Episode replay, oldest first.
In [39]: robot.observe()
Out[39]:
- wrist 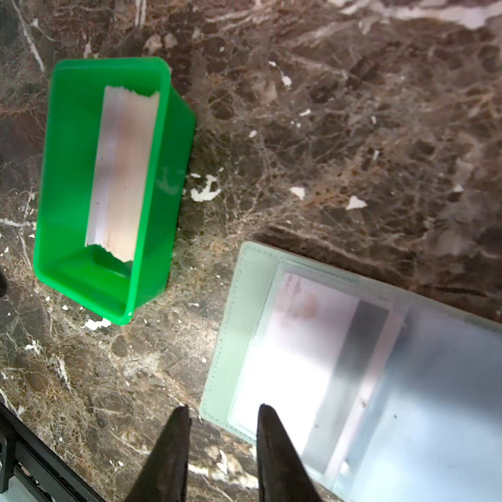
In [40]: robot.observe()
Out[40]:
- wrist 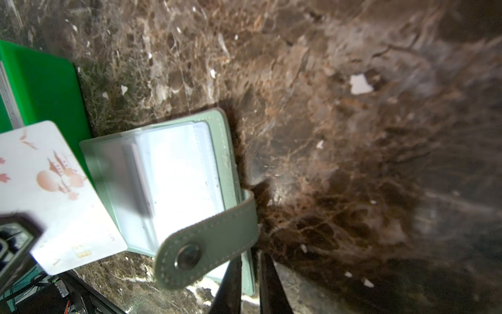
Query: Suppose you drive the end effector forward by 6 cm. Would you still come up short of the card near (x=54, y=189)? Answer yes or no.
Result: No
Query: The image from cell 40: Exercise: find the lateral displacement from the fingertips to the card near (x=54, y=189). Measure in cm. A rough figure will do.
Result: Left 11 cm
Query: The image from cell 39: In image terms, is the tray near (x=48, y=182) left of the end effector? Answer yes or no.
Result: Yes
